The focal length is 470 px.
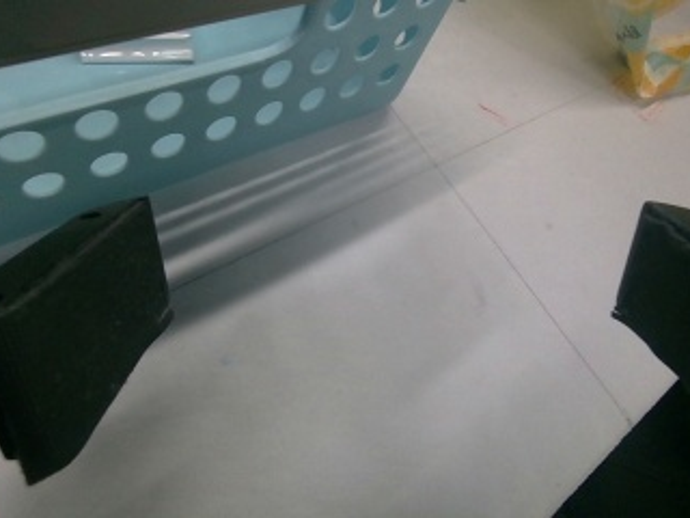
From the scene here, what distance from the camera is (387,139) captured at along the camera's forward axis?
0.172 meters

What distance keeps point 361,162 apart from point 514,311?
0.073m

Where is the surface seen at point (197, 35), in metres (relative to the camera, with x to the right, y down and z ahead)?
(-0.052, -0.079, 0.167)

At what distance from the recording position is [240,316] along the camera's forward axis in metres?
0.132

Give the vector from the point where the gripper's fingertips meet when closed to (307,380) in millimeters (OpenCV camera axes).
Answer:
(-18, 38, 21)

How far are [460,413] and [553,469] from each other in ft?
0.105

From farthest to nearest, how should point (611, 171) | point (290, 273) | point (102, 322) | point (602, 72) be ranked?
point (602, 72)
point (611, 171)
point (290, 273)
point (102, 322)

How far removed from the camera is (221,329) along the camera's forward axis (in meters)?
0.129

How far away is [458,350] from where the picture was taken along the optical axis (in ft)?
0.470

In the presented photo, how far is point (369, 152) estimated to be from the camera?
0.168 meters

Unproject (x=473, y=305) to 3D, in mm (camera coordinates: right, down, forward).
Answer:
(42, 15, 151)

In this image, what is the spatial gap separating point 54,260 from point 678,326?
94mm

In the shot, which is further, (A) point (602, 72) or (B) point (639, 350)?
(A) point (602, 72)

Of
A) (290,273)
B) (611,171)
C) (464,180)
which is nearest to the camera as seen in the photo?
(290,273)

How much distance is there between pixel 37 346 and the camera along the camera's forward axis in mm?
59

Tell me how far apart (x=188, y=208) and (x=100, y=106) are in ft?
0.157

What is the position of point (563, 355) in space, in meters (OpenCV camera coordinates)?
(0.072, 0.032, 0.151)

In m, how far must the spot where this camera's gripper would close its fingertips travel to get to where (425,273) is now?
0.049

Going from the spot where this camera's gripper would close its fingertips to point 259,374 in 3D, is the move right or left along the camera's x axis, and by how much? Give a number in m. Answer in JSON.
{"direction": "left", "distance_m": 0.031}

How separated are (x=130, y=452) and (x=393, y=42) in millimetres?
131

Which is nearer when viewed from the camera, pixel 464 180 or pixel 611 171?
pixel 464 180

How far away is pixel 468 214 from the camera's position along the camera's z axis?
167 mm

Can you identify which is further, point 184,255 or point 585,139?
point 585,139

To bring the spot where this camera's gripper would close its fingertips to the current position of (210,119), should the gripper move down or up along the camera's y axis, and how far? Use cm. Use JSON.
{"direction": "up", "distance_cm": 3.2}

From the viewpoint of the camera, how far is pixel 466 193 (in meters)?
0.171

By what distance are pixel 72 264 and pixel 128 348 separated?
1.9 centimetres

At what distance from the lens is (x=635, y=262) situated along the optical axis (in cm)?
8.1
